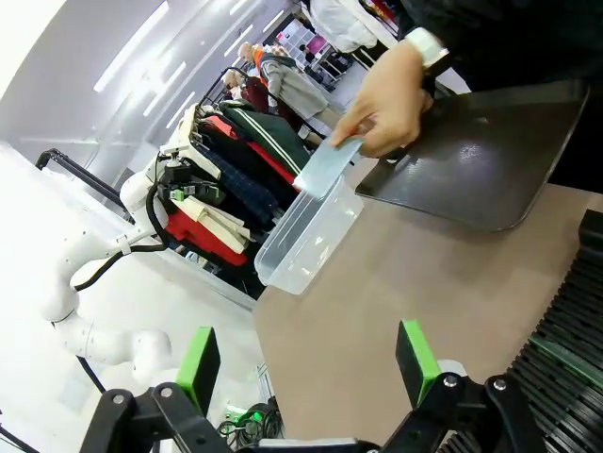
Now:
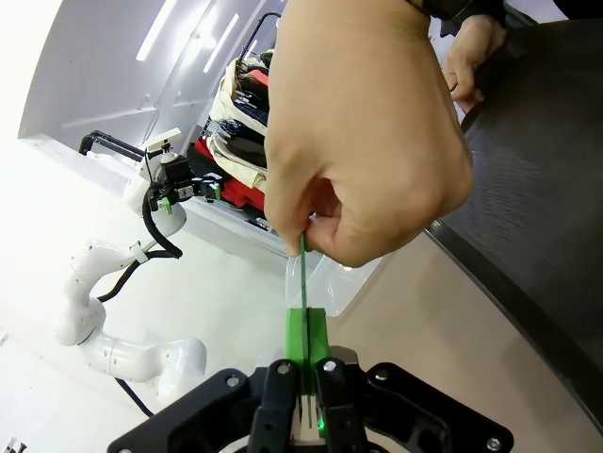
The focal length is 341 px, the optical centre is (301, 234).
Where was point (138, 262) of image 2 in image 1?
[122, 254]
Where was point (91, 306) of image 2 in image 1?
[71, 290]
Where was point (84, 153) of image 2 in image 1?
[40, 168]
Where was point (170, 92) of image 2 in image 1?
[112, 130]
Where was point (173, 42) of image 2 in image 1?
[127, 81]
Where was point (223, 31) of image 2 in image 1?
[169, 77]
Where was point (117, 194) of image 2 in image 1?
[71, 211]
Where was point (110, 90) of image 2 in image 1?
[66, 114]
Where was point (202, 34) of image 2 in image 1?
[152, 76]
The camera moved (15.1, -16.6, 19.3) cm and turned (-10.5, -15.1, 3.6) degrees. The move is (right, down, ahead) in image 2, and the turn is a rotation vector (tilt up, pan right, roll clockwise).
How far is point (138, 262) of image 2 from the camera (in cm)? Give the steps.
In image 1: (122, 254)
Lens distortion: too large to triangulate
Estimated depth ≈ 82.8 cm
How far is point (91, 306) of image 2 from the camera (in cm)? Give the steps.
In image 1: (71, 290)
Lens distortion: too large to triangulate
Estimated depth ≈ 79.3 cm
